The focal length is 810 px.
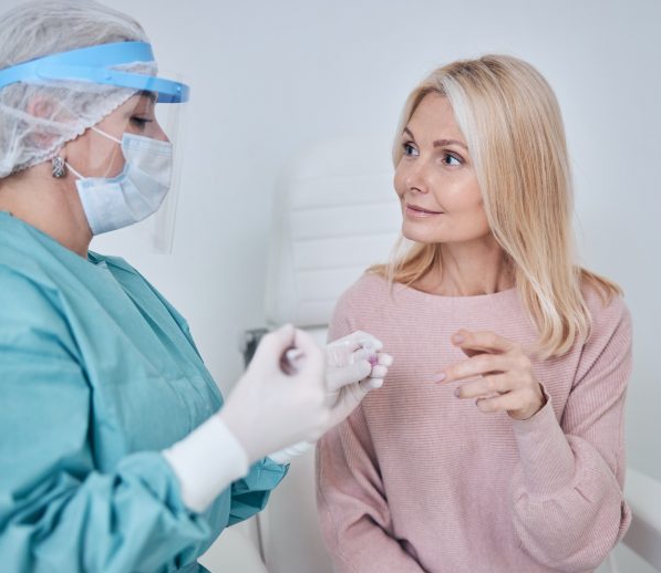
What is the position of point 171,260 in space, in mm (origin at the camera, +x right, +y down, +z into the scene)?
(-376, -61, 1905)

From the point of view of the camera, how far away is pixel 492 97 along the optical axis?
1280 millimetres

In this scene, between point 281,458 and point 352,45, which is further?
point 352,45

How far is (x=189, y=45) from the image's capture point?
1854 millimetres

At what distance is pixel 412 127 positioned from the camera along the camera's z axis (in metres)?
1.36

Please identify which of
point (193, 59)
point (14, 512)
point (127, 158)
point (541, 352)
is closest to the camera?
point (14, 512)

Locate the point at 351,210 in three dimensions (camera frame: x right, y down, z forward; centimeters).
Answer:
(4, -16, 168)

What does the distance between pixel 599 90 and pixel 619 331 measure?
86 cm

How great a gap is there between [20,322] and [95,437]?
154mm

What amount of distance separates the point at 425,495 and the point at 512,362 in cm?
32

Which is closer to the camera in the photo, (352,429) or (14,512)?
(14,512)

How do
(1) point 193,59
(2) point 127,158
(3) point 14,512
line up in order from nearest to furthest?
(3) point 14,512 → (2) point 127,158 → (1) point 193,59

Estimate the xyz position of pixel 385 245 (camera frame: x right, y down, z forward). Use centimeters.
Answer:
(12, -9, 171)

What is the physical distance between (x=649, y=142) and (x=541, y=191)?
2.66 ft

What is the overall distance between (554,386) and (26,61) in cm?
91

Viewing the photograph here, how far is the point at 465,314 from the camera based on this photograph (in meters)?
1.35

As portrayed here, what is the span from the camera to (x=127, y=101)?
1020 millimetres

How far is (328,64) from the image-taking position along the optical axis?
1931 mm

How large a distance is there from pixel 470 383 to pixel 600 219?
107 cm

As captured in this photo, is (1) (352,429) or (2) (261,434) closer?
(2) (261,434)

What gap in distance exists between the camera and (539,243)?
1.33m

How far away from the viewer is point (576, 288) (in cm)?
136

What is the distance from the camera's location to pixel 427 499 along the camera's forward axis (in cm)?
131
